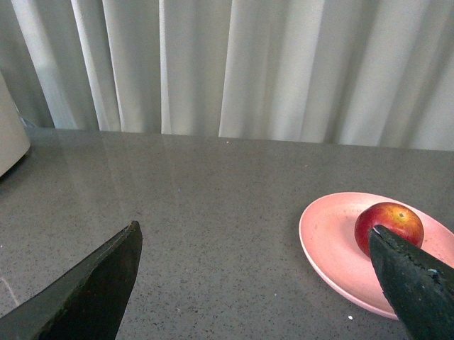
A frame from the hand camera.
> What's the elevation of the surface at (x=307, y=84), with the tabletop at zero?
15.2 centimeters.
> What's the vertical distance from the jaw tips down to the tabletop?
23.6 centimeters.
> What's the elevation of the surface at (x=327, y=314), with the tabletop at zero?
0.0 centimeters.
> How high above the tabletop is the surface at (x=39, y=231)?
0.0 centimeters.
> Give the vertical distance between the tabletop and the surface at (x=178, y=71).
17.3 centimeters.
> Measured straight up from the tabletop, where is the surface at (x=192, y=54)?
20.9 centimeters.
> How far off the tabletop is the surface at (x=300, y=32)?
25.6 centimeters.
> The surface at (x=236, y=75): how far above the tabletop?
16.8 centimeters.
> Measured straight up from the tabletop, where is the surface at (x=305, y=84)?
15.2 centimeters.
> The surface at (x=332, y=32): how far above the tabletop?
25.6 centimeters.
